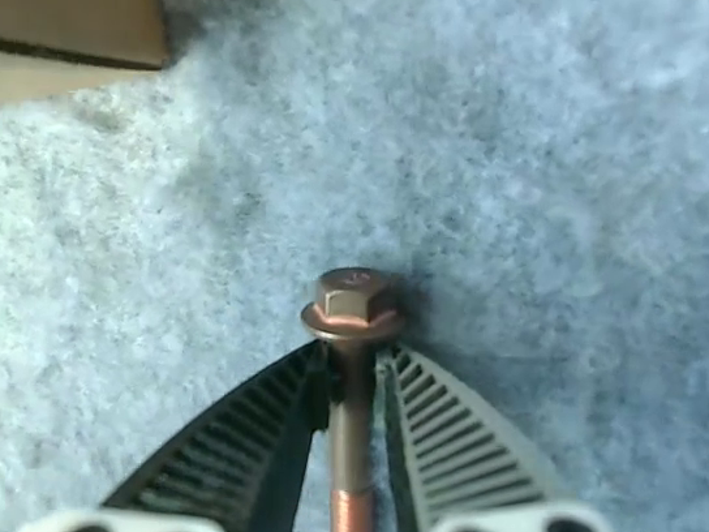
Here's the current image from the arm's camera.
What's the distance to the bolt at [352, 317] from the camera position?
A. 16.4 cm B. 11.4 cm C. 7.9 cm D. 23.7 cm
B.
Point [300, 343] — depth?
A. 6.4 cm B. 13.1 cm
B.
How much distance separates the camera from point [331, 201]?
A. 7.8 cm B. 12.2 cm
B.
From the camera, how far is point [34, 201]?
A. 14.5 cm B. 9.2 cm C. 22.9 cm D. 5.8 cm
A.
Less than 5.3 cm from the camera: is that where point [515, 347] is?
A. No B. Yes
A.
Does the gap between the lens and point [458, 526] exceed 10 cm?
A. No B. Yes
A.
